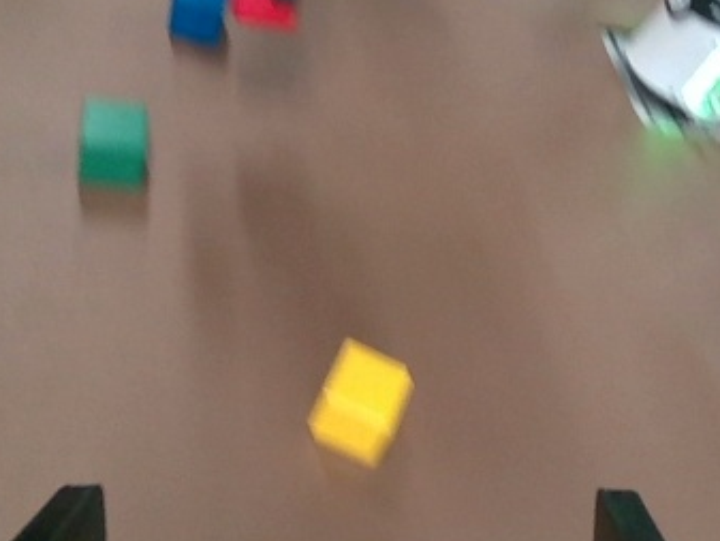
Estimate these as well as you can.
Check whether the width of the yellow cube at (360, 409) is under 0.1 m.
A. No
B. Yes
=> B
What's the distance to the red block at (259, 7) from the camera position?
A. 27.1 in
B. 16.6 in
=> A
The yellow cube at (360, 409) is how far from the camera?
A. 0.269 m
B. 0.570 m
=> B
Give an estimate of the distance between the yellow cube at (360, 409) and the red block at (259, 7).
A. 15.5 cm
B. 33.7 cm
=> B
